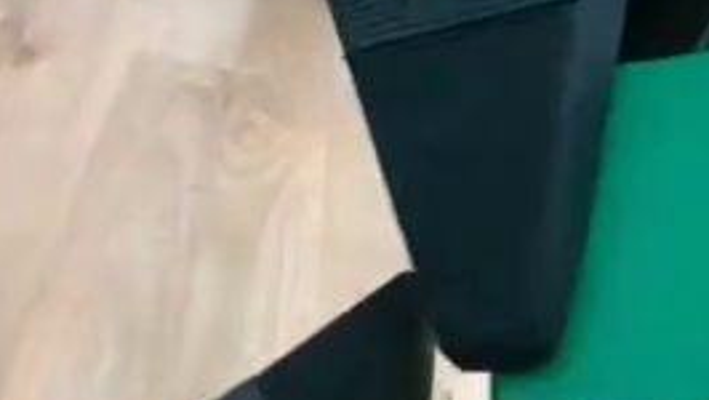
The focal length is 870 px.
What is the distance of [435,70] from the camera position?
0.285 ft

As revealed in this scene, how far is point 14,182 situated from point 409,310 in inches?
10.54

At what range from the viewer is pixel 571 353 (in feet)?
0.27

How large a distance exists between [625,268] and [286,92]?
1.133 ft

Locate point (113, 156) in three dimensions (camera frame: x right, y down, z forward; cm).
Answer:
(-9.1, -1.8, 35.4)

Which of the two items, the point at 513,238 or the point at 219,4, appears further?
the point at 219,4

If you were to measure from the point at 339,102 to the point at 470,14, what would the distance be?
34.1cm

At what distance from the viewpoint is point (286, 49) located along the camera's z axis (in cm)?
44.7

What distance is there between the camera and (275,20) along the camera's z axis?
464mm

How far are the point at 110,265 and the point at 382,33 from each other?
0.24m

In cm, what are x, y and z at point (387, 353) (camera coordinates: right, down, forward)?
(0.4, 1.4, 8.3)

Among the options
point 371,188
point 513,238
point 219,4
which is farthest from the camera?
point 219,4

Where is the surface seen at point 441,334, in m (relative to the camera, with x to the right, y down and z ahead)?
(0.009, 0.013, 0.084)

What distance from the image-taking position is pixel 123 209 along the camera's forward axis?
1.098 ft

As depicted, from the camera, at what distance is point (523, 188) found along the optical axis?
0.266 feet

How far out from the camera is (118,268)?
1.030 feet

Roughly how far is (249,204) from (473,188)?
0.906 feet

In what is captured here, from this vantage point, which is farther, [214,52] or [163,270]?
[214,52]

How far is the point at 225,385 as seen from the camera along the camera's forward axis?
29.0 cm

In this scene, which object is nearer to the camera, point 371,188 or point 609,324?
point 609,324

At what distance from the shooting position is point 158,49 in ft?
1.36

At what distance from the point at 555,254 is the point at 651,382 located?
15 mm

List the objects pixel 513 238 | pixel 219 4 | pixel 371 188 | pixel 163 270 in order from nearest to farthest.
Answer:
pixel 513 238
pixel 163 270
pixel 371 188
pixel 219 4
